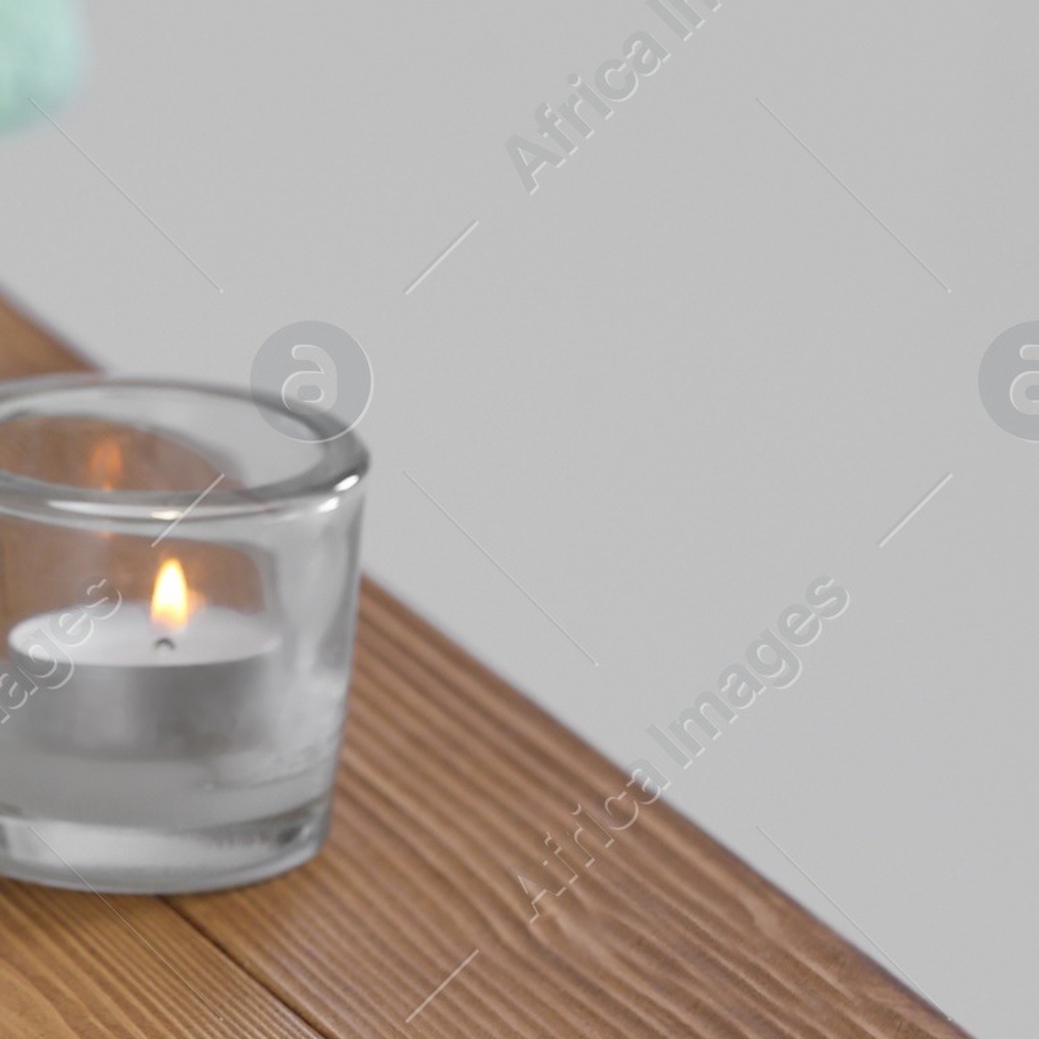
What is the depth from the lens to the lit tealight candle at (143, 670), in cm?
142.9
